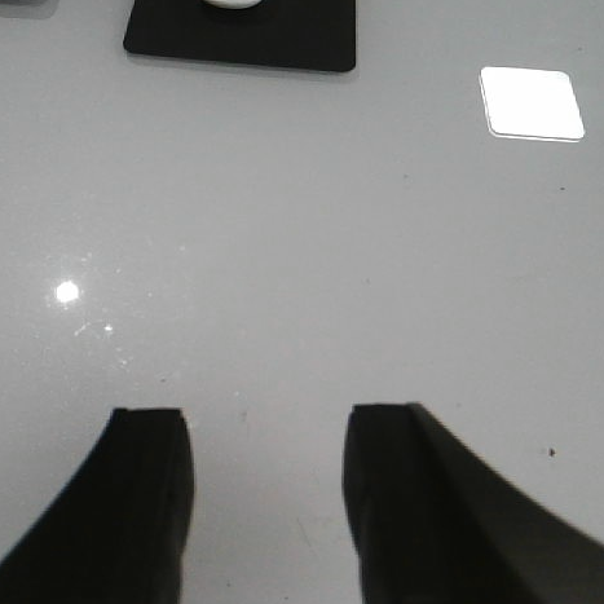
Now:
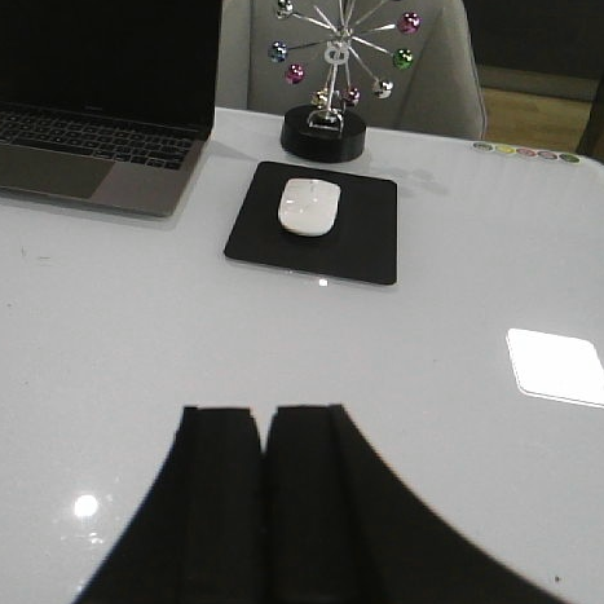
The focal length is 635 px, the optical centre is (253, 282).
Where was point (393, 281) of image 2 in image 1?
[352, 65]
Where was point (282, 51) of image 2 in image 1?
out of view
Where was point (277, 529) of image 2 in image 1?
on the gripper
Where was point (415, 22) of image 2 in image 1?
out of view
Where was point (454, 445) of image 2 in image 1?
[430, 289]
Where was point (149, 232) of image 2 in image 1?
[18, 23]
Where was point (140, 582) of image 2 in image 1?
on the gripper
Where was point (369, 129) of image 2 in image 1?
out of view
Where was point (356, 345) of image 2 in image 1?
[306, 166]
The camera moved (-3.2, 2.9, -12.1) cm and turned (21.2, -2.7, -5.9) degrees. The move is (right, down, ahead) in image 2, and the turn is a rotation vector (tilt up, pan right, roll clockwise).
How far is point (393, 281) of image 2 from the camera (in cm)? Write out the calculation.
Match in image 1: (352, 65)
Lens distortion: small
Corrected for the turn = (352, 65) rotated by (-21.2, 2.7, 5.9) degrees = (386, 319)
Shift in y = 319 − 281 = 38 px
Pixels from centre = 319 − 282 = 37 px
Depth = (focal length × move down − pixels from centre × move ahead) / shift = (635 × 2.9 − 37 × (-12.1)) / 38 = (1841.5 − (-447.7)) / 38 = 2289.2 / 38 = 60.2 cm
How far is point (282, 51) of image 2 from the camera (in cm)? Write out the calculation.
Match in image 1: out of view, so can't triangulate
Depth ≈ 74.8 cm
